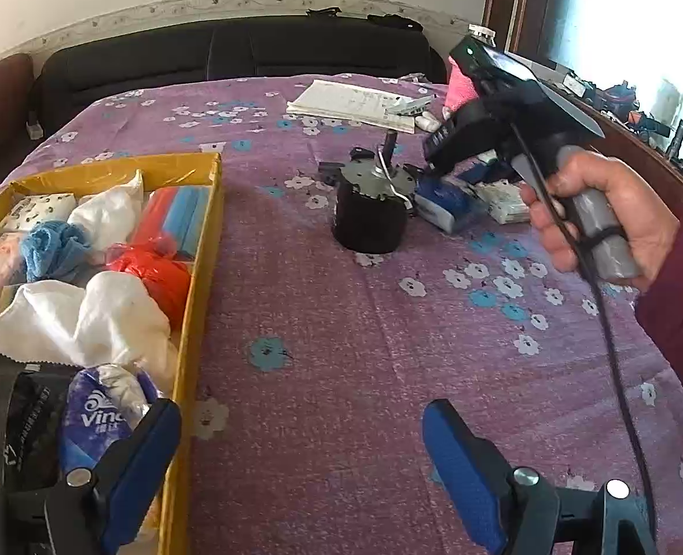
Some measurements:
**What's the distance from my viewpoint to the dark sofa at column 247, row 56? Round it. Tell me briefly.**
About 1.24 meters from the camera.

**As seen in the photo, which lies farther from the camera: the surface at column 401, row 444 or the surface at column 227, row 534? Tell me briefly.**
The surface at column 401, row 444 is further away.

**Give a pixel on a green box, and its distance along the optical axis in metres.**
There isn't a green box in this view.

**Could you estimate how much farther the yellow cardboard box at column 204, row 241 is from the camera than the surface at column 113, row 510? Round it. Tell me briefly.**
Depth difference is 0.14 meters.

**Let me know whether the packs at column 450, row 201 is farther from the camera than 0.1 meters. Yes or no?**
yes

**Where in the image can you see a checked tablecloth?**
I can't spot any checked tablecloth.

